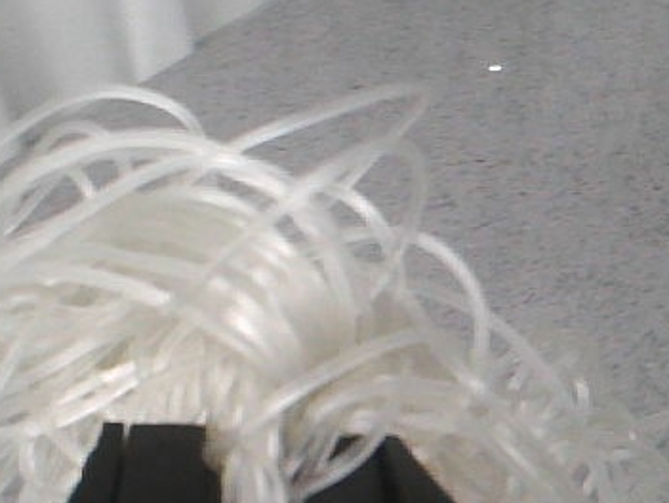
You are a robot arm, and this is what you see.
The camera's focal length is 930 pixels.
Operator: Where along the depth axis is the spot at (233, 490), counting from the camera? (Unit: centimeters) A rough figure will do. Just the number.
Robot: 10
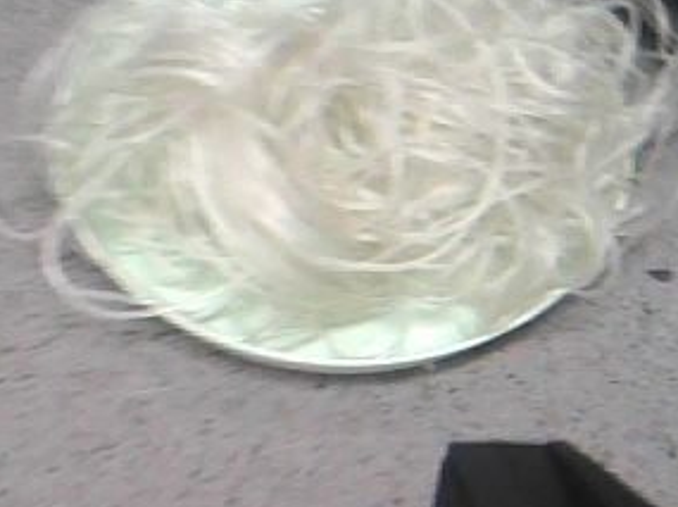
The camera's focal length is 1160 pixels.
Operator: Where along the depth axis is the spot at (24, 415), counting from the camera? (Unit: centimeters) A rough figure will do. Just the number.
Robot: 33
